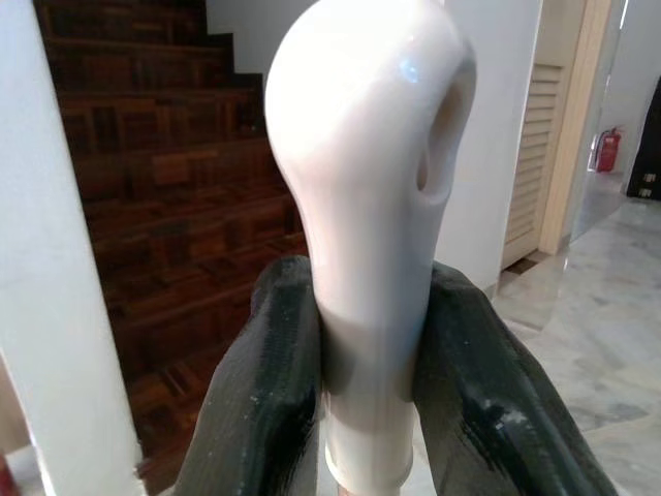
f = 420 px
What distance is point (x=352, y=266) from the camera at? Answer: About 6.5 cm
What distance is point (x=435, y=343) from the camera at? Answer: About 6.8 cm
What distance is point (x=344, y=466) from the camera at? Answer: About 9.8 cm
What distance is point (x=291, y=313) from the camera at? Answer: About 6.7 cm
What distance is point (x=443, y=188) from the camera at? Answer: About 6.5 cm
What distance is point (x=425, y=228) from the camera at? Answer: About 6.5 cm
